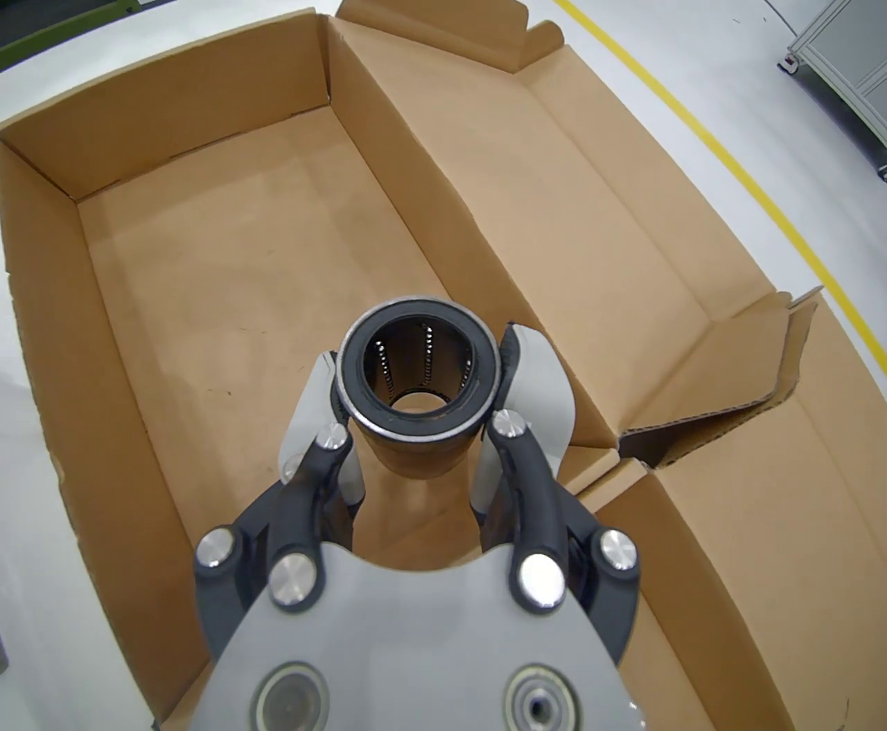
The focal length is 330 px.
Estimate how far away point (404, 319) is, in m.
0.112
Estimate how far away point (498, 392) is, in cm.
10.3
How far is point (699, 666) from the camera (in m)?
0.168
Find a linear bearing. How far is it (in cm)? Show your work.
Pixel: (417, 450)
Edge pixels: (357, 425), (492, 334)
Apparent span = √((492 − 357)² + (425 − 334)²) = 163 px
Actual span ≈ 5.1 cm
Distance from the camera = focal length × actual span ÷ apparent span = 330 × 5.1 ÷ 163 = 10.3 cm
